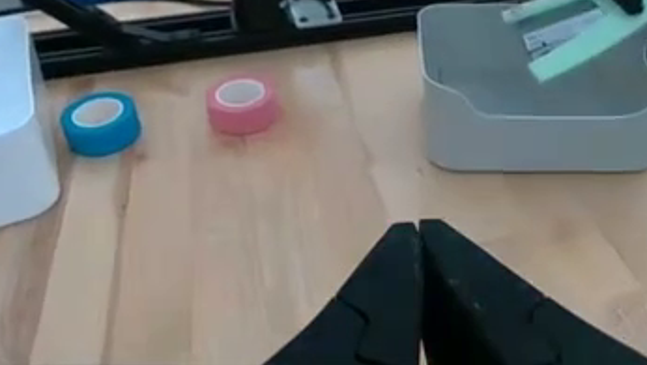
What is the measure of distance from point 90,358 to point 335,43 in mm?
398

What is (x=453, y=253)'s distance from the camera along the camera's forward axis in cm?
8.9

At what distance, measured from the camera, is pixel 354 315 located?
70 mm

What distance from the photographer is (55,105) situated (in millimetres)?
577

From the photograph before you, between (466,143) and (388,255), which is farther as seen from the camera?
(466,143)

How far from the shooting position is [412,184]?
465mm

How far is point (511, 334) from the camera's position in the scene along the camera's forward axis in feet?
0.21

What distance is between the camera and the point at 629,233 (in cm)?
41.2

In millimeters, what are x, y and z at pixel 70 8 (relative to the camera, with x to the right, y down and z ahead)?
(-240, -166, 576)

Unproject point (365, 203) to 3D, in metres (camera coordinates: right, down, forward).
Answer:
(0.032, 0.015, 0.453)

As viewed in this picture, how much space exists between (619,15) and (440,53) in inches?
6.09

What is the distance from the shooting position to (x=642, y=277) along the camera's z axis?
1.256ft

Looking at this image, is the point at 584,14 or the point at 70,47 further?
the point at 70,47

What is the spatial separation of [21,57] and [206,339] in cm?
33.0

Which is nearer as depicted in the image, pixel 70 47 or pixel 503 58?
pixel 503 58

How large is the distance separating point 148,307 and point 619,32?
14.77 inches

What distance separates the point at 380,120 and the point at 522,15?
148mm

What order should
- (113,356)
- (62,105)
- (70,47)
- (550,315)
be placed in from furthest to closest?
(70,47) → (62,105) → (113,356) → (550,315)

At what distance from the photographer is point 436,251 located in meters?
0.09

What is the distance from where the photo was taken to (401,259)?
0.09m

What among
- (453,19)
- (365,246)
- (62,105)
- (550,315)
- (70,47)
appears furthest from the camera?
(70,47)

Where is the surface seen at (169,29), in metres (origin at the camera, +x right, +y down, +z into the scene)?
(-0.164, -0.165, 0.646)

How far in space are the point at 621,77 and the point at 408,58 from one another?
203 millimetres
